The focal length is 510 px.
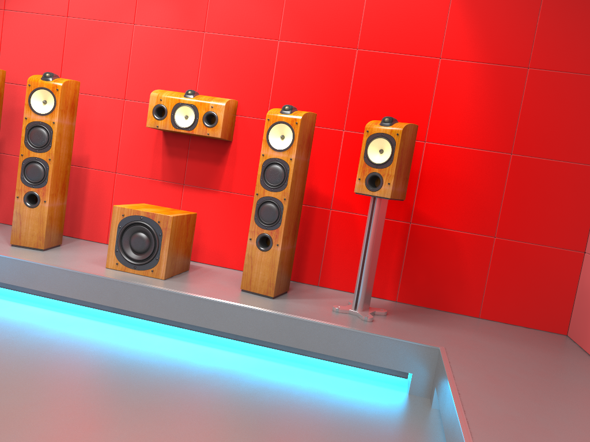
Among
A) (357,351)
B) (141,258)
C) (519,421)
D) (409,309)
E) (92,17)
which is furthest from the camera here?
(92,17)

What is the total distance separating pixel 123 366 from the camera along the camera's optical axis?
223 cm

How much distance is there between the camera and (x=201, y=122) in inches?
123

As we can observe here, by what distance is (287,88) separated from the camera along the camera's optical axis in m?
3.23

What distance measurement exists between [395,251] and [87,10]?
8.57ft

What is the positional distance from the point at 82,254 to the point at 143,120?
971mm

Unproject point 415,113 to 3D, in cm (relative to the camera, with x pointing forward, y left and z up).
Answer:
(309, -73, 65)

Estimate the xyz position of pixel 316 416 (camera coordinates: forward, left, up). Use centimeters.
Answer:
(204, -8, -78)

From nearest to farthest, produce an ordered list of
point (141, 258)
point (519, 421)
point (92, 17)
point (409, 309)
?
point (519, 421), point (141, 258), point (409, 309), point (92, 17)

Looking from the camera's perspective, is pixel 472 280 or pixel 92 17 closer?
pixel 472 280

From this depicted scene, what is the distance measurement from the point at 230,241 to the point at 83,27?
1772 mm

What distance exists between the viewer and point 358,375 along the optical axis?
2.55 m

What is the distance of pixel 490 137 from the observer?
3.02 meters

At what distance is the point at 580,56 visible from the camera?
114 inches

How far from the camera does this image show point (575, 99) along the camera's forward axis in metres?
2.91

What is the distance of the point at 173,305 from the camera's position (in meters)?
2.62

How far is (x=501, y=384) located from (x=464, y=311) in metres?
1.11

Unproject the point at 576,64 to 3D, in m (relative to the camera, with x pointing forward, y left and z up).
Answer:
(2.90, -1.60, 0.89)

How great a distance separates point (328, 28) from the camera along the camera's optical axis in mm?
3158

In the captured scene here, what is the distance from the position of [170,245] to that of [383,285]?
1.32m

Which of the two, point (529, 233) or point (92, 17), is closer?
point (529, 233)

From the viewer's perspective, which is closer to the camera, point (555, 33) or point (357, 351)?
point (357, 351)

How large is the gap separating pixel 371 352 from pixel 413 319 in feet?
1.59
